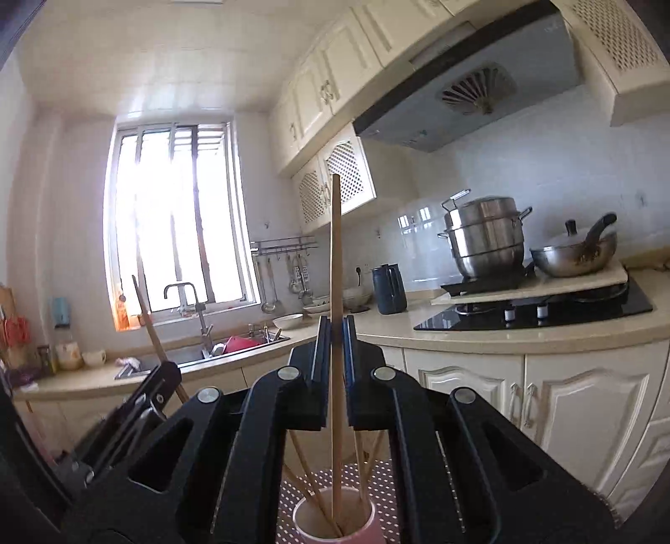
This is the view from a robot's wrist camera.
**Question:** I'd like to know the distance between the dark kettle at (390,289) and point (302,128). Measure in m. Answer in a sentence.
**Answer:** The dark kettle at (390,289) and point (302,128) are 1.022 metres apart.

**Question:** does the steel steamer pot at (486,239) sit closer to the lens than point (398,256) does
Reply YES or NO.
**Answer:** YES

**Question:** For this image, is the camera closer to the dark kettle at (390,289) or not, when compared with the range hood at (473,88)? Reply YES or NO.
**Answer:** NO

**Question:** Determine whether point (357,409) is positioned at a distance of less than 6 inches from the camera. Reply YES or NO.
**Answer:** YES

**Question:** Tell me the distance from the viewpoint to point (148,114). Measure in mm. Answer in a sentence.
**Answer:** The camera is separated from point (148,114) by 1254 millimetres.

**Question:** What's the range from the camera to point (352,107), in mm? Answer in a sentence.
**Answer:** Point (352,107) appears at a camera distance of 1072 millimetres.

